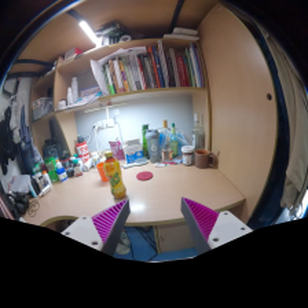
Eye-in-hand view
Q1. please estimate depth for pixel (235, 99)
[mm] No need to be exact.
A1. 382

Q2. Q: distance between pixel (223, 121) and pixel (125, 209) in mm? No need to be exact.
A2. 599

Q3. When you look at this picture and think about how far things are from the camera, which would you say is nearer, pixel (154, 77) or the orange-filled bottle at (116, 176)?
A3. orange-filled bottle at (116, 176)

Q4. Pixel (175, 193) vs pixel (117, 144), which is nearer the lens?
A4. pixel (175, 193)

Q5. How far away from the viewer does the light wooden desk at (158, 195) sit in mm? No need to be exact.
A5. 491

